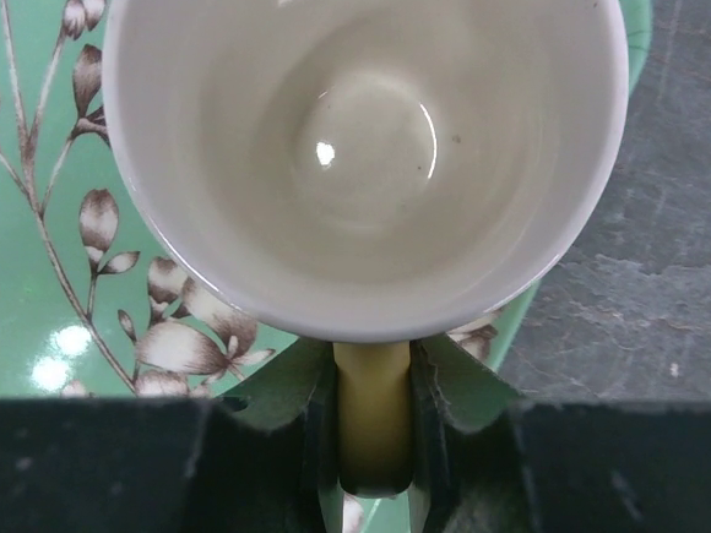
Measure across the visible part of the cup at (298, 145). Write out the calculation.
True size ~ 7.9 cm
Endpoints: (113, 145), (618, 145)
Size in the image = 618 - 113 = 505 px
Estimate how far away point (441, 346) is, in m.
0.102
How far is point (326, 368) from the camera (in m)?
0.092
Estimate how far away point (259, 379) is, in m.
0.087
